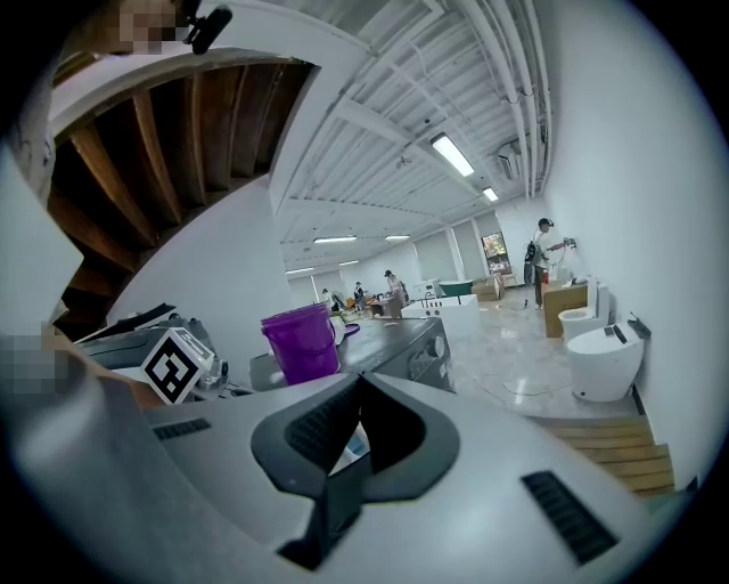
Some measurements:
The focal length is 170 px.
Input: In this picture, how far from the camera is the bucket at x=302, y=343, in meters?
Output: 0.331 m.
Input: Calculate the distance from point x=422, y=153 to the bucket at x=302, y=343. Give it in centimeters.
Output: 237.0 cm.
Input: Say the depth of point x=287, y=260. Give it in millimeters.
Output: 4129 mm.
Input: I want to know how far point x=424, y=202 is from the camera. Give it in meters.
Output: 3.737 m.
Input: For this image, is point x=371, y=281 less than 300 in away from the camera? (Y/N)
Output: Y.
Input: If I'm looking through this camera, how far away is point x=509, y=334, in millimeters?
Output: 2165 mm.
